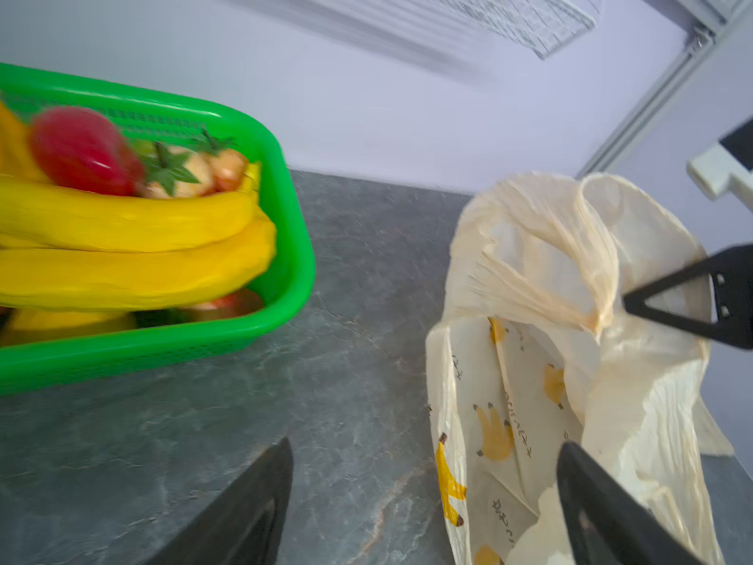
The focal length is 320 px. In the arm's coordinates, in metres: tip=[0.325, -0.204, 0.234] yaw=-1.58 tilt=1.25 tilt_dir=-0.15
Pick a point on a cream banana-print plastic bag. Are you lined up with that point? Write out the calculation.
Cream banana-print plastic bag: pixel (507, 396)
Spot straight below the gripper: (296, 551)
Error right in the picture ≈ 0.207 m
Error up in the picture ≈ 0.140 m
Picture right, in the arm's axes = (cos(yaw), sin(yaw)) = (cos(-1.58), sin(-1.58)) = (-0.009, -1.000)
Picture up, in the arm's axes = (-sin(yaw), cos(yaw)) = (1.000, -0.009)
Move = error right × picture right + error up × picture up = 0.207 × (-0.009, -1.000) + 0.140 × (1.000, -0.009) = (0.138, -0.208) m
Target = tip + move = (0.325, -0.204) + (0.138, -0.208) = (0.463, -0.412) m
Distance to move = √(0.138² + (-0.208)²) = 0.250 m
Lined up (within 0.02 m)? 0.250 ≥ 0.02, so no
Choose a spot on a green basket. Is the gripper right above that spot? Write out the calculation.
Green basket: pixel (151, 347)
Spot straight below the gripper: (296, 551)
Error right in the picture ≈ -0.120 m
Error up in the picture ≈ 0.080 m
Picture right, in the arm's axes = (cos(yaw), sin(yaw)) = (cos(-1.58), sin(-1.58)) = (-0.009, -1.000)
Picture up, in the arm's axes = (-sin(yaw), cos(yaw)) = (1.000, -0.009)
Move = error right × picture right + error up × picture up = -0.120 × (-0.009, -1.000) + 0.080 × (1.000, -0.009) = (0.081, 0.119) m
Target = tip + move = (0.325, -0.204) + (0.081, 0.119) = (0.406, -0.085) m
Distance to move = √(0.081² + 0.119²) = 0.144 m
Lined up (within 0.02 m)? 0.144 ≥ 0.02, so no
